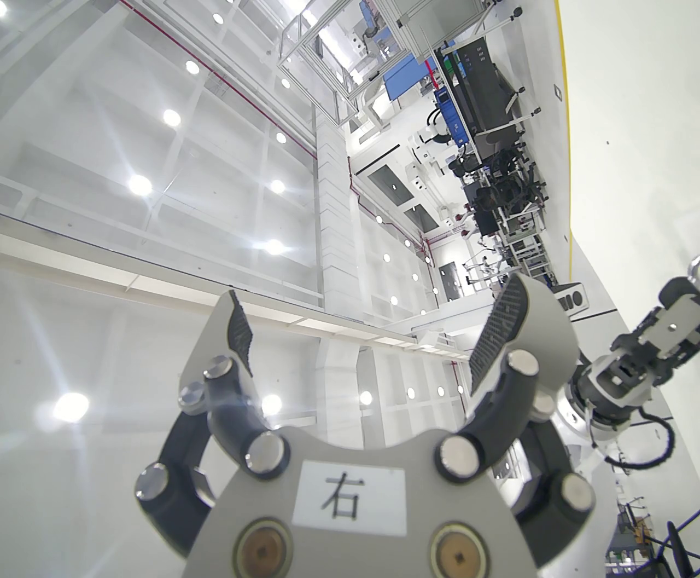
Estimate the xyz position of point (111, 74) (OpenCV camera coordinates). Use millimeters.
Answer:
(-3413, -2863, 3414)

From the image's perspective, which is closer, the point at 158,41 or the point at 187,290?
the point at 187,290

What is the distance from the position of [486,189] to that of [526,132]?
3.396 feet

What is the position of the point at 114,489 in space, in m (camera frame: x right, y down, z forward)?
(-2.061, 1.903, 2.033)

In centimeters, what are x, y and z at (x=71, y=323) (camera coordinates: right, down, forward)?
(-257.7, 46.4, 224.8)

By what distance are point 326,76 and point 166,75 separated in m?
3.20

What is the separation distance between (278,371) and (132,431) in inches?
71.05

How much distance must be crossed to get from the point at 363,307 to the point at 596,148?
4.91 meters

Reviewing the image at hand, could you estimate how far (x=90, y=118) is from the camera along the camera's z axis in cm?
303.5

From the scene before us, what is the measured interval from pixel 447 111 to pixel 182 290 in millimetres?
3276

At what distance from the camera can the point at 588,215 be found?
19.06 inches

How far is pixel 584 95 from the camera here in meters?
0.30

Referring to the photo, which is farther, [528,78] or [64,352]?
[528,78]

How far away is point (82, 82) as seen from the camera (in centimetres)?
306.2

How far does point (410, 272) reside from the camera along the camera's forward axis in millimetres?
7029

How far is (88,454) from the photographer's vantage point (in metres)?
2.00

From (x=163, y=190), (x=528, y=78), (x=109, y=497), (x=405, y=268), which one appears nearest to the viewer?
(x=109, y=497)

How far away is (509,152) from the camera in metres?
4.11

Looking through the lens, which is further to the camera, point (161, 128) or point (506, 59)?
point (161, 128)

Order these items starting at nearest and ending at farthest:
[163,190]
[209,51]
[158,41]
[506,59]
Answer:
[506,59], [163,190], [158,41], [209,51]

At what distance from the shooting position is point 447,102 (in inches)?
104.72

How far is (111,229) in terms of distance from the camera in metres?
2.80

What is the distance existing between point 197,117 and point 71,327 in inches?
146.39
